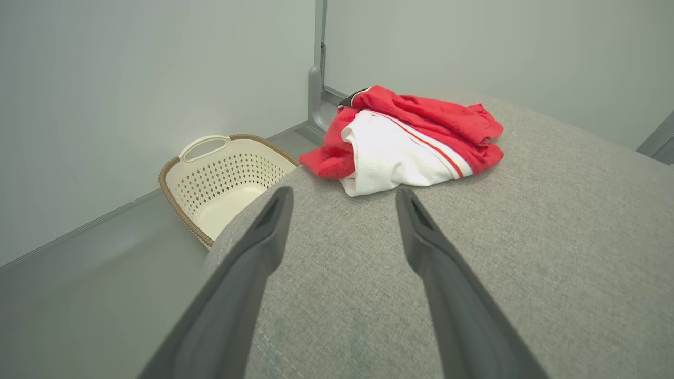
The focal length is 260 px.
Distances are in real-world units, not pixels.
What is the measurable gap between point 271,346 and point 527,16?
79.0 centimetres

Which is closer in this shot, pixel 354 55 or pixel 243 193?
pixel 243 193

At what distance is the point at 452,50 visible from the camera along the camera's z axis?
707 mm

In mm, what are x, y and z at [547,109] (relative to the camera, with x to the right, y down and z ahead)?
(523, -173, 632)

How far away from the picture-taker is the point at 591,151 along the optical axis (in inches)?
11.87

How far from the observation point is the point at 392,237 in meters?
0.196

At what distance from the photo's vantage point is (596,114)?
575mm

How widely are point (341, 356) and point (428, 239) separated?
11.4cm

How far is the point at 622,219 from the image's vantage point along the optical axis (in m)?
0.218

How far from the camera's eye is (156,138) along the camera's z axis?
0.498 meters

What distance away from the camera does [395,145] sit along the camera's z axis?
22.3 cm

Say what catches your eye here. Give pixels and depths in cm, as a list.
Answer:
- pale grey-green wall (105, 79): 38.9 cm
- smooth grey floor (79, 294): 41.1 cm

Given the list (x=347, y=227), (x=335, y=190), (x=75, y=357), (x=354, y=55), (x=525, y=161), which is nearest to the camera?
(x=347, y=227)

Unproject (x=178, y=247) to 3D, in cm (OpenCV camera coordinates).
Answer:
(-32.8, 14.2, 51.8)

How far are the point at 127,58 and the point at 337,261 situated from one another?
47.5 centimetres

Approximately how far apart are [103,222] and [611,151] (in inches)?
33.62

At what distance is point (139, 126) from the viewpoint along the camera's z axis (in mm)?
463

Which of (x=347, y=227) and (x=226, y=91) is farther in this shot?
(x=226, y=91)
